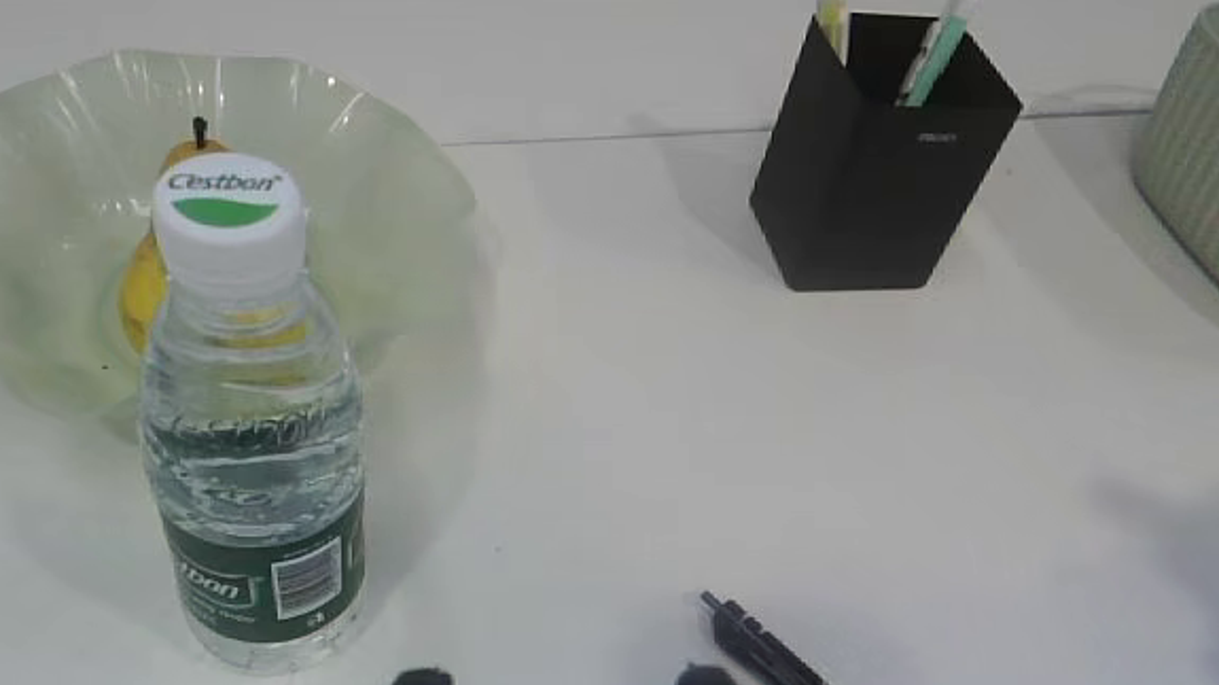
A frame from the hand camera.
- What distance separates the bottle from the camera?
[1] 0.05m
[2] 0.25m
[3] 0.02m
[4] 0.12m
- [2]
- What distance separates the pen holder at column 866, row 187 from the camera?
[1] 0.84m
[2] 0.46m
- [2]
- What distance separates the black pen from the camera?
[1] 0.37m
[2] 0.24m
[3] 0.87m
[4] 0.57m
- [1]
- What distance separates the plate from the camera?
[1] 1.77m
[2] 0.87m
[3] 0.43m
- [3]
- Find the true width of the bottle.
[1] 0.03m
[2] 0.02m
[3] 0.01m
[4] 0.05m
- [4]
